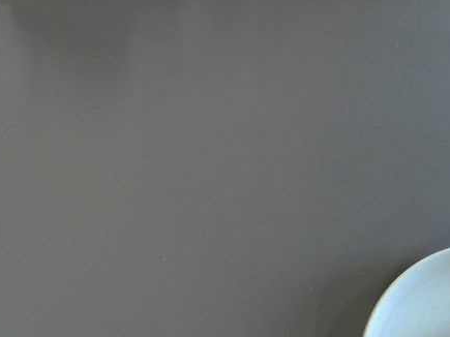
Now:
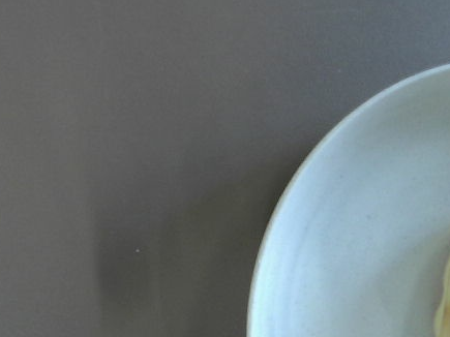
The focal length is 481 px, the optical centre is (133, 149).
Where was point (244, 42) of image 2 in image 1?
[386, 198]
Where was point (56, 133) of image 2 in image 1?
[279, 221]
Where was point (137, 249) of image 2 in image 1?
[308, 290]
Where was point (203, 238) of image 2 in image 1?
[343, 293]
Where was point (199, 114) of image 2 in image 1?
[354, 229]
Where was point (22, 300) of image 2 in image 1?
[245, 299]
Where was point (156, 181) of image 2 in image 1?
[325, 258]
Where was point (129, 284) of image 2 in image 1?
[300, 306]
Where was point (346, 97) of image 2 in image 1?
[436, 240]
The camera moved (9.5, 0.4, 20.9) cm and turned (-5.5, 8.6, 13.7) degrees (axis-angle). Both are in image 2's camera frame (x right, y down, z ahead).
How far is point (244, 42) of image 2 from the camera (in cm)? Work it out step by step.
In image 1: (386, 198)
Lens distortion: small
Corrected for the turn = (386, 198) rotated by (5.5, -8.6, -13.7) degrees = (299, 101)
Disparity in y = 101 - 42 = 59 px
Pixels from centre = 101 - 149 = -48 px
Depth = (focal length * move down - pixels from centre * move ahead) / disparity = (481 * 0.4 - (-48) * 20.9) / 59 = (192.4 - (-1003.2)) / 59 = 1195.6 / 59 = 20.3 cm
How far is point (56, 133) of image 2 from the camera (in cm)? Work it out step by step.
In image 1: (279, 221)
Lens distortion: small
Corrected for the turn = (279, 221) rotated by (5.5, -8.6, -13.7) degrees = (210, 146)
Disparity in x = 210 - 56 = 154 px
Pixels from centre = 210 - 133 = 77 px
Depth = (focal length * move right - pixels from centre * move ahead) / disparity = (481 * 9.5 - 77 * 20.9) / 154 = (4569.5 - 1609.3) / 154 = 2960.2 / 154 = 19.2 cm
